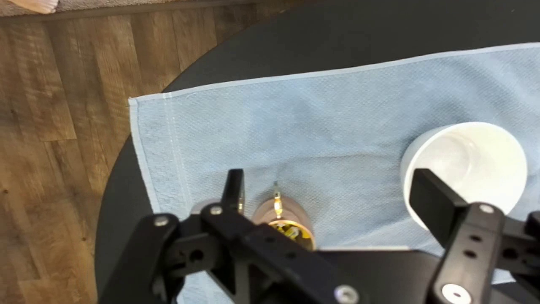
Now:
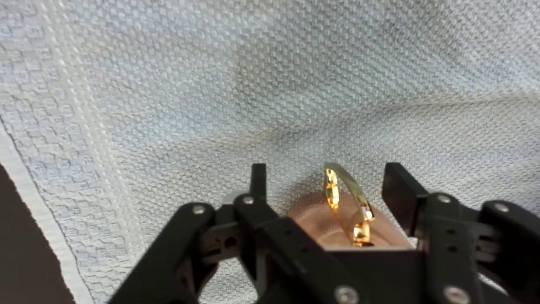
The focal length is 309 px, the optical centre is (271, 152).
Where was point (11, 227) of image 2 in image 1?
[141, 208]
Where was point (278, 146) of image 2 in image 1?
[255, 175]
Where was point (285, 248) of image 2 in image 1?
on the gripper
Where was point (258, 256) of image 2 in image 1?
on the gripper
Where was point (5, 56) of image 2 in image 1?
[153, 139]
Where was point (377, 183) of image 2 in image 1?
[304, 194]
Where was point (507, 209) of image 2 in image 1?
on the gripper
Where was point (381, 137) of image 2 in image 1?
[302, 171]
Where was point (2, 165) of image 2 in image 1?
[143, 180]
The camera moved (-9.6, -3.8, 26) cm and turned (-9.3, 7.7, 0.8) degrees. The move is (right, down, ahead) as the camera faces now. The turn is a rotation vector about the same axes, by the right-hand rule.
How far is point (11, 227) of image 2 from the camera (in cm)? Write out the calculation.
Match in image 1: (141, 208)
Lens distortion: small
Without the rotation = (141, 208) rotated by (9.3, -7.7, -0.8) degrees = (92, 161)
Shift in x = 92 − 11 = 81 px
Pixels from centre = 92 − 271 = -179 px
Depth = (focal length × move right − pixels from centre × move ahead) / shift = (309 × (-9.6) − (-179) × 26) / 81 = (-2966.4 − (-4654)) / 81 = 1687.6 / 81 = 20.8 cm
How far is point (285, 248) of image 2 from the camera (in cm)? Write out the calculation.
Match in image 1: it moves with the camera, so can't triangulate
Depth by eye ≈ 8.8 cm
